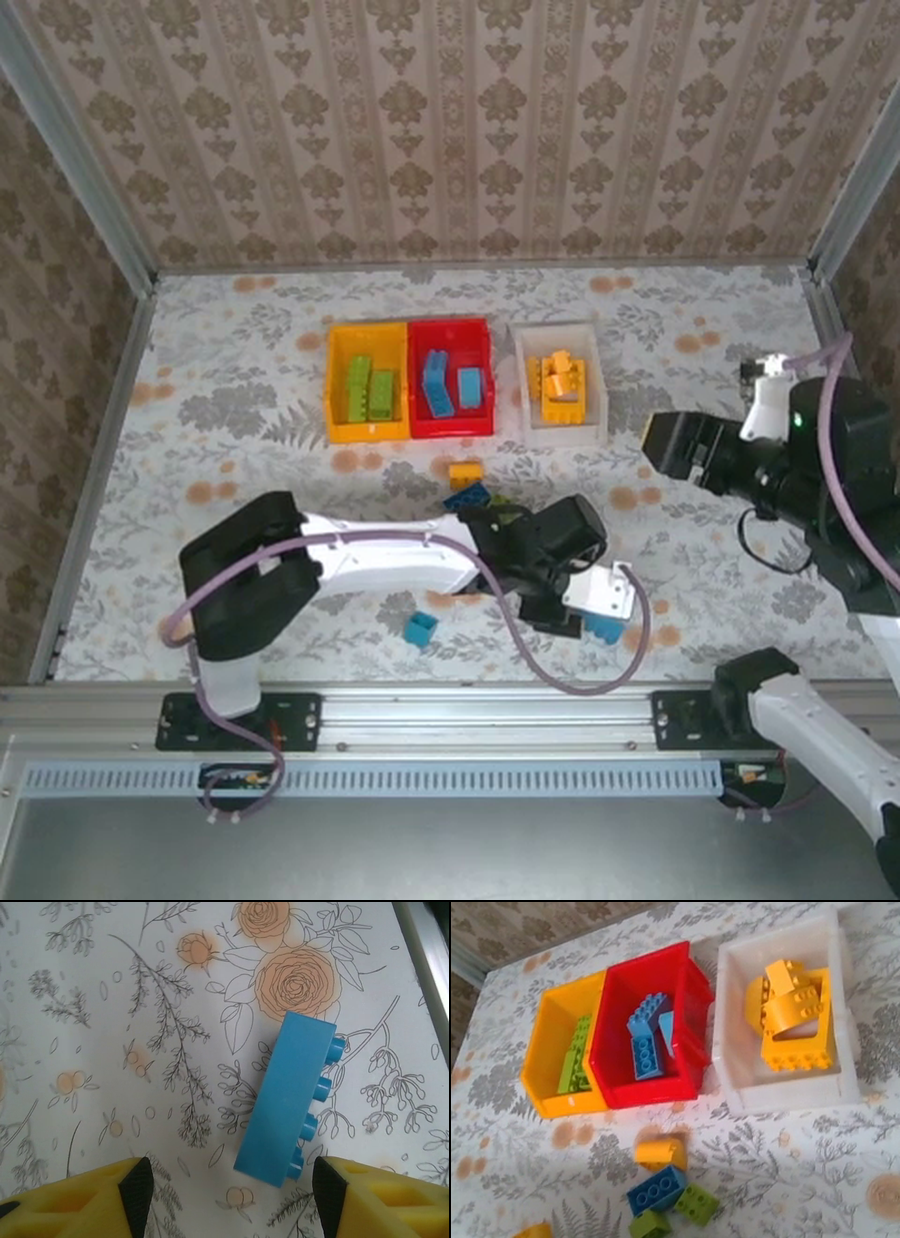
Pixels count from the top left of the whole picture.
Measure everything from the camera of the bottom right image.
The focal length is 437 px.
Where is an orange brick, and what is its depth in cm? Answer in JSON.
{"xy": [660, 1152], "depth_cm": 46.0}
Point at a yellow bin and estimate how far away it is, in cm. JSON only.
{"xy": [539, 1070], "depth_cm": 59.3}
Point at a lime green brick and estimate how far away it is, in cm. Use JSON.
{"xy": [648, 1225], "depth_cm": 43.6}
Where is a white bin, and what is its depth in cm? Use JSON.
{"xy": [793, 1091], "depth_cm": 39.7}
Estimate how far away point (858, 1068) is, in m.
0.41
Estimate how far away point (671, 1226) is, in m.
0.46
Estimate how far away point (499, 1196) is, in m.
0.63
